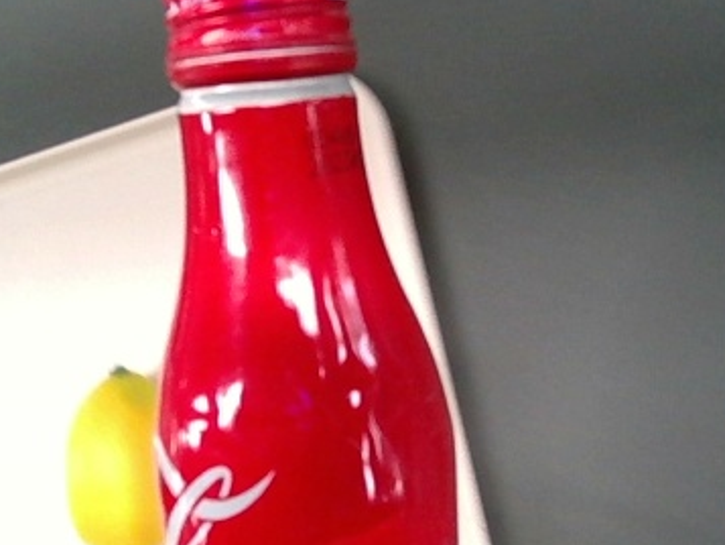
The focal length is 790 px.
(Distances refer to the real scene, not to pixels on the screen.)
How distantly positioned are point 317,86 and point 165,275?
26.4 centimetres

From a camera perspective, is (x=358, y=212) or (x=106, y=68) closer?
(x=358, y=212)

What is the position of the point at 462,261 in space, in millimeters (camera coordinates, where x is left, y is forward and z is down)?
(-42, 329, -4)

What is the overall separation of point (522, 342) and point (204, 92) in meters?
0.235

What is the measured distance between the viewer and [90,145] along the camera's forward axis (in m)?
0.368

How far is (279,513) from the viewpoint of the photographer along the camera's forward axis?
0.112 metres

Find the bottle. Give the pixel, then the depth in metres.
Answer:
(297, 436), 0.112 metres

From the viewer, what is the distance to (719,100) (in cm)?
30.1

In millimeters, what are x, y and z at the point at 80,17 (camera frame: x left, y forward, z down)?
(130, 371, -117)

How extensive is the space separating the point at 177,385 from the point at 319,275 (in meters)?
0.028

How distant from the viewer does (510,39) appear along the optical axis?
321mm

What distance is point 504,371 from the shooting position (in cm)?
32.5

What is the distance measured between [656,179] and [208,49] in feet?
0.789

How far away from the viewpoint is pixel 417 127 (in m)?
0.332

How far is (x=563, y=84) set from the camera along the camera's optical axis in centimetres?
31.6

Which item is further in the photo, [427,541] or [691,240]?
[691,240]

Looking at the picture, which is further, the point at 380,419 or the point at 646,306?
the point at 646,306

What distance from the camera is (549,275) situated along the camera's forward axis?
31.9 cm
